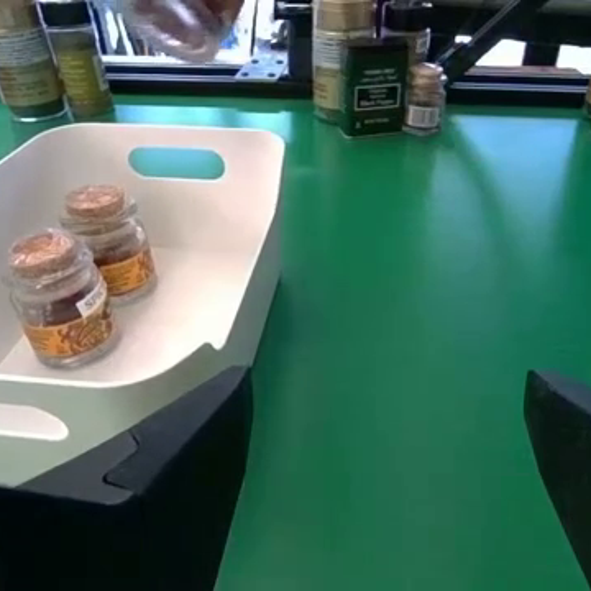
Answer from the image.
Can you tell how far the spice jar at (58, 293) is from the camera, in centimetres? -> 23.3 centimetres
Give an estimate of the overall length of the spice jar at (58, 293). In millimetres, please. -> 64 millimetres
